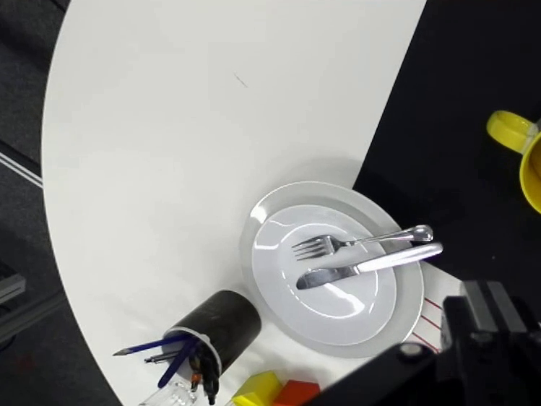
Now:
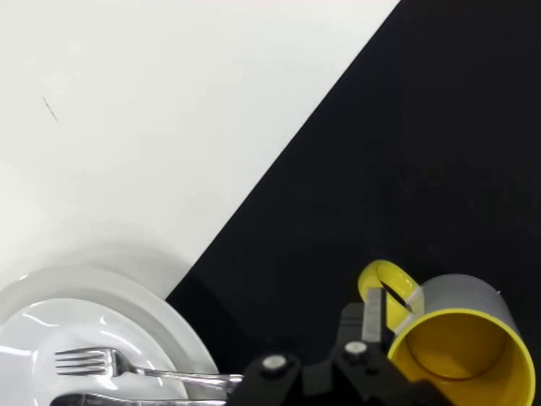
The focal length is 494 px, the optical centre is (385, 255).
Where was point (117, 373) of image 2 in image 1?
[334, 250]
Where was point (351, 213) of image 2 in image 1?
[468, 85]
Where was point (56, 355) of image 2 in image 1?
[293, 248]
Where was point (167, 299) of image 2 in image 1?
[354, 187]
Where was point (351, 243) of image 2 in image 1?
[473, 107]
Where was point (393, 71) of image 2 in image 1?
out of view
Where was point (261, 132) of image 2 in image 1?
[388, 45]
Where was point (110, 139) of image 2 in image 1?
[286, 87]
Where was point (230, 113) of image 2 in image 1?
[362, 38]
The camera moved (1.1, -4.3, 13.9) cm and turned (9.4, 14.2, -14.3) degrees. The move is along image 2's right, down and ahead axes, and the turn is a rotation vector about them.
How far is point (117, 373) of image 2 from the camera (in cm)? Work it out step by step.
Match in image 1: (334, 250)
Lens distortion: small
Without the rotation = (334, 250) rotated by (-9.4, -14.2, 14.3) degrees = (197, 304)
Disparity in x = 197 − 117 = 80 px
Pixels from centre = 197 − 385 = -188 px
Depth = (focal length × move right − pixels from centre × move ahead) / disparity = (494 × 1.1 − (-188) × 13.9) / 80 = (543.4 − (-2613.2)) / 80 = 3156.6 / 80 = 39.5 cm
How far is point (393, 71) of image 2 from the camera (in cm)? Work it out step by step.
Match in image 1: out of view, so can't triangulate
Depth ≈ 33.3 cm
